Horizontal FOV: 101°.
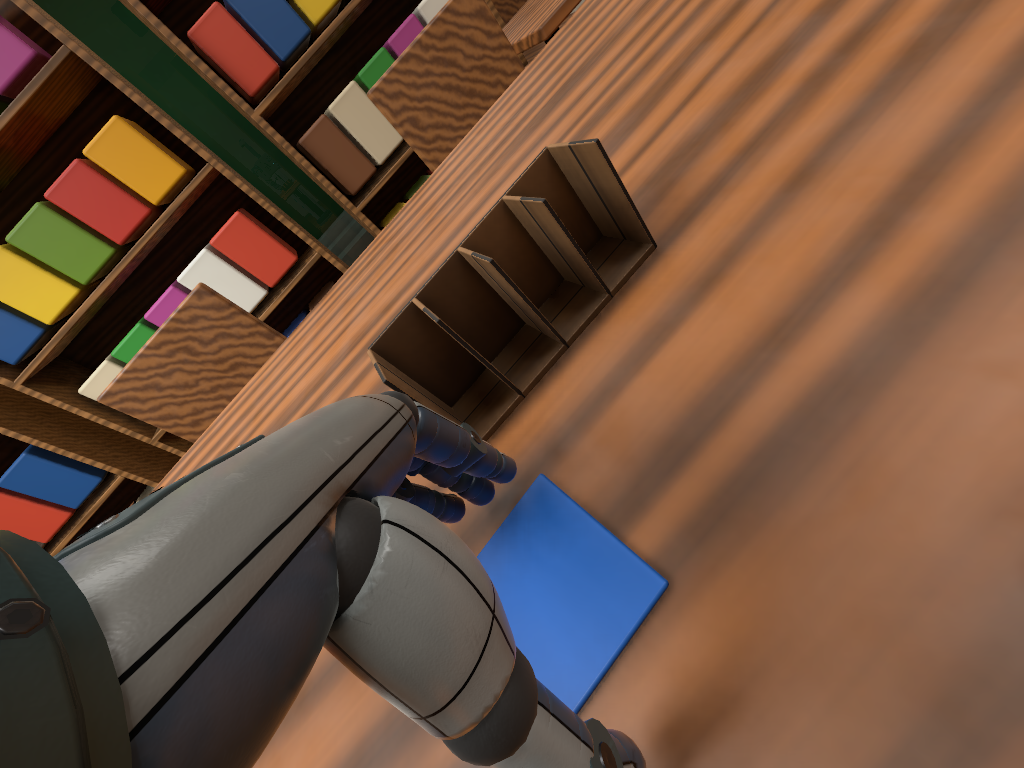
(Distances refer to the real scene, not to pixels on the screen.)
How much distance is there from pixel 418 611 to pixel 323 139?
227.3 centimetres

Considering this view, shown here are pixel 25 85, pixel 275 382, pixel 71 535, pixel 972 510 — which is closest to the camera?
pixel 972 510

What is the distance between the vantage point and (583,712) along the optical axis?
14.4cm

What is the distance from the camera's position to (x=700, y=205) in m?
0.252

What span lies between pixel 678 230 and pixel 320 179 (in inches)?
81.09

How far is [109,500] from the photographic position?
2328mm

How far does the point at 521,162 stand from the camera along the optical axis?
0.490 meters

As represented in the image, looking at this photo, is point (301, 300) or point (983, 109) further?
point (301, 300)

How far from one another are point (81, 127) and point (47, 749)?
105.42 inches

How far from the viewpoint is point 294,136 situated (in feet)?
6.800

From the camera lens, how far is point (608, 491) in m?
0.185

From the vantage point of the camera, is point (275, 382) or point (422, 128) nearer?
point (275, 382)

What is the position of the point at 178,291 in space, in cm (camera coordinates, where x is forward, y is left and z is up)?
(185.3, 146.2, 40.5)

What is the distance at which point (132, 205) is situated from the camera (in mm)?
1679

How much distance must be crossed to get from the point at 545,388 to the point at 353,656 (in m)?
0.186

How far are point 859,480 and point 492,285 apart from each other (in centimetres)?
19.8

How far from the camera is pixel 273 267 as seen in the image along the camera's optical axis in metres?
1.977

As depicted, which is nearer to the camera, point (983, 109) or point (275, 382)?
point (983, 109)

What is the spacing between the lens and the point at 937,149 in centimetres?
17.7

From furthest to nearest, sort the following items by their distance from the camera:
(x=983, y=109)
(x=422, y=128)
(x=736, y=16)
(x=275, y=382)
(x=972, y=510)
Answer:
(x=422, y=128) > (x=275, y=382) > (x=736, y=16) > (x=983, y=109) > (x=972, y=510)

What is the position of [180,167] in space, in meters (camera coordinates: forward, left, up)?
(1.700, 1.333, 0.871)

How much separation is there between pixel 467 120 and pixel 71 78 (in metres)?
1.560

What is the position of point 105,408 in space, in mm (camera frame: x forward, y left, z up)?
(1929, 1854, -112)
